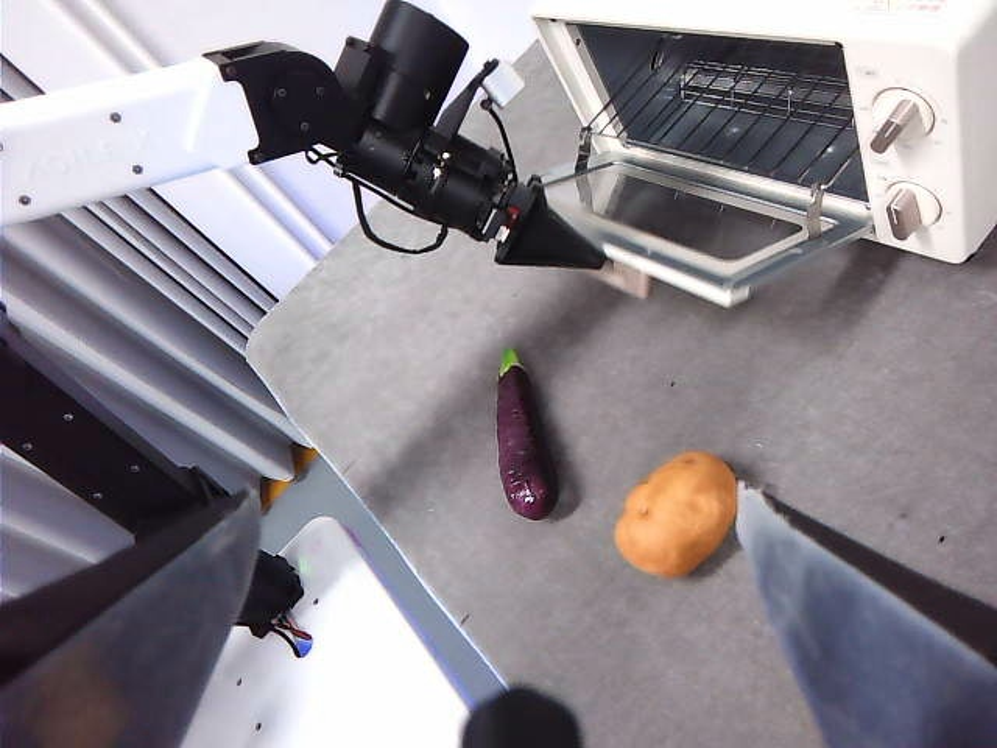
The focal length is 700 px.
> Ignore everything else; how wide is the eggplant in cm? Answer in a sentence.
It's about 4.0 cm across.
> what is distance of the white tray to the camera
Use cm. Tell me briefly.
55.9 cm.
